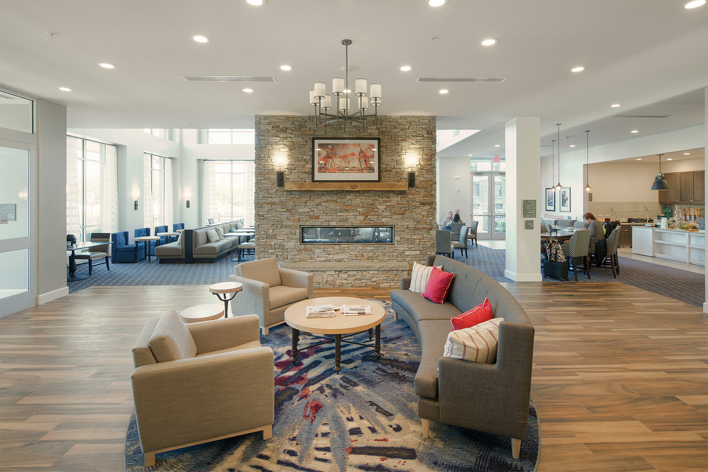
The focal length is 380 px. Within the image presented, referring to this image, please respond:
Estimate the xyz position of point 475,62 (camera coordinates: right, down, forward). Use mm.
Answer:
(1357, -1944, 4227)

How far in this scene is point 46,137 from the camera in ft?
18.5

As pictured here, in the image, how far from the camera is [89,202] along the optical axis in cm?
979

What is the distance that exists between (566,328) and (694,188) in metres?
9.17

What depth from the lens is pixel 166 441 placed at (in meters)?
2.17

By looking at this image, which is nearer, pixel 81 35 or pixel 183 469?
pixel 183 469

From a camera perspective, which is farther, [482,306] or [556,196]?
[556,196]

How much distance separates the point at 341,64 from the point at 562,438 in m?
3.99

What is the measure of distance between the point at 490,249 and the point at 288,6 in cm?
1023

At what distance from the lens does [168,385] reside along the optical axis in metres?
2.14

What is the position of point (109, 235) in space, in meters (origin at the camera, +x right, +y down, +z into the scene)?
(-5.97, -0.01, 9.20)

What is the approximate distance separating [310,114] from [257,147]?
1130 mm

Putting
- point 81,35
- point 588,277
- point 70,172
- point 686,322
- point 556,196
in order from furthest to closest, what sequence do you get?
point 556,196 > point 70,172 > point 588,277 > point 686,322 > point 81,35

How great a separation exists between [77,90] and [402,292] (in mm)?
5203

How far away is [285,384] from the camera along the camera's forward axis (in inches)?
122

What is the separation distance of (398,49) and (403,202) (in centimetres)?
339

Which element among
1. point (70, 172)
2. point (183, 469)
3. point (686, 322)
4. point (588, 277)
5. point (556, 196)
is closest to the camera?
point (183, 469)

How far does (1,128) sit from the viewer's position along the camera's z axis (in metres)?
4.95

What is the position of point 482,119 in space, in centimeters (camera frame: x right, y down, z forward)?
(244, -221, 716)

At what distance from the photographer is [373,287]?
6.95 metres

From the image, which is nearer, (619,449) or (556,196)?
(619,449)

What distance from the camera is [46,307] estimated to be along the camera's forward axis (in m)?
5.45

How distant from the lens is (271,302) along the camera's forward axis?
4.41 m
